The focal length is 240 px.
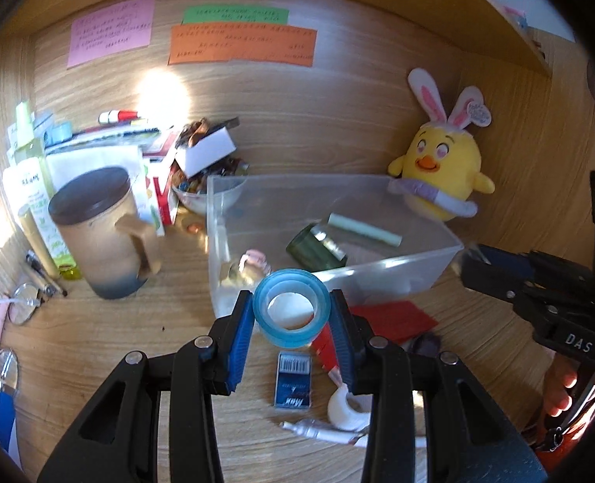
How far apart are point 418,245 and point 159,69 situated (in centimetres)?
43.3

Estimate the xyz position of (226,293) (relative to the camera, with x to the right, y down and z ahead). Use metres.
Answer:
(-0.044, 0.033, 0.143)

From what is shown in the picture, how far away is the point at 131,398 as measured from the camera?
0.04m

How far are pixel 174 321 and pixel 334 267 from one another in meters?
0.16

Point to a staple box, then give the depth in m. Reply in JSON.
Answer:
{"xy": [293, 380], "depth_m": 0.167}

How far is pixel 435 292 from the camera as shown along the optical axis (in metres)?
0.27

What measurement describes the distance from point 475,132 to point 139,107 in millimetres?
578

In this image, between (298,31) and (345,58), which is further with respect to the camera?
(345,58)

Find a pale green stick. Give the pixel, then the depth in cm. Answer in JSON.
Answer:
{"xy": [363, 229], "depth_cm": 32.0}

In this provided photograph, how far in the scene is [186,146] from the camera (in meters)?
0.25

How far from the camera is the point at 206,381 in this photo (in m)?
0.06

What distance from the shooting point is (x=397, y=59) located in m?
0.30

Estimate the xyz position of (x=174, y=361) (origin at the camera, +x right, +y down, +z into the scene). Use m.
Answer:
(-0.041, 0.040, 0.065)

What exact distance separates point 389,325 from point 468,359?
119 millimetres

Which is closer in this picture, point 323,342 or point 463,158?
point 323,342

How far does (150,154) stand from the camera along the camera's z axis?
20.9 cm

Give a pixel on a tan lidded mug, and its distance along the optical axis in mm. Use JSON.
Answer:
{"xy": [105, 234], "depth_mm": 149}

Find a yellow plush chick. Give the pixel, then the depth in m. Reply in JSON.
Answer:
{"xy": [441, 172], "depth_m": 0.318}

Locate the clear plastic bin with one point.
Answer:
(408, 263)

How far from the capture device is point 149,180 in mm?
229

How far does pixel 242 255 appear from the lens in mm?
272

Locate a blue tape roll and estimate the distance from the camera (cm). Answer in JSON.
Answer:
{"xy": [291, 311], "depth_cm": 19.5}

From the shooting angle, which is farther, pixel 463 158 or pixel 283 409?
pixel 463 158
